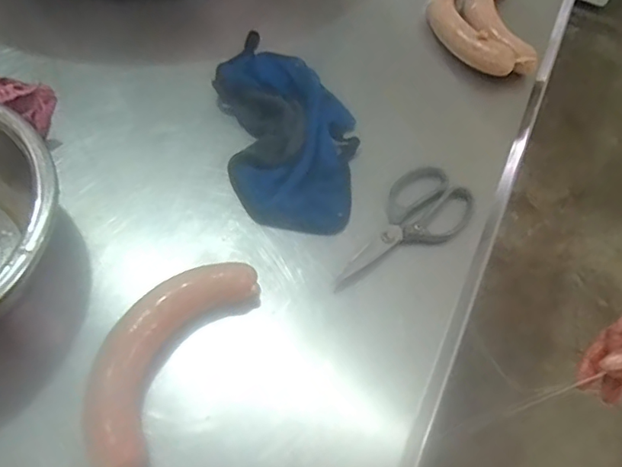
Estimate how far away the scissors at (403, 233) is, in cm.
60.2
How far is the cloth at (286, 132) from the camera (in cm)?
64.3
